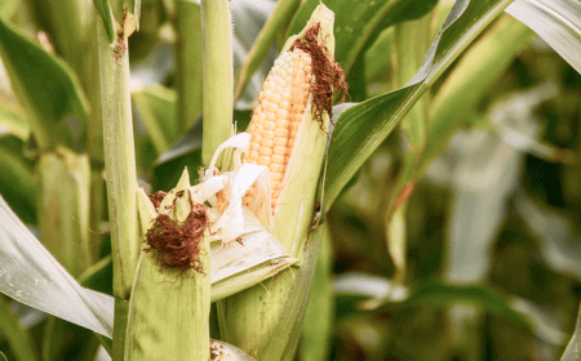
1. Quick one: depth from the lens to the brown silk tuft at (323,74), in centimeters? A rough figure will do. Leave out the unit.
46
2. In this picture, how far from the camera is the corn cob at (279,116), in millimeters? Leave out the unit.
468
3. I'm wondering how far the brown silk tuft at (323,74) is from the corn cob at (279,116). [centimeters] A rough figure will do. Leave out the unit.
4
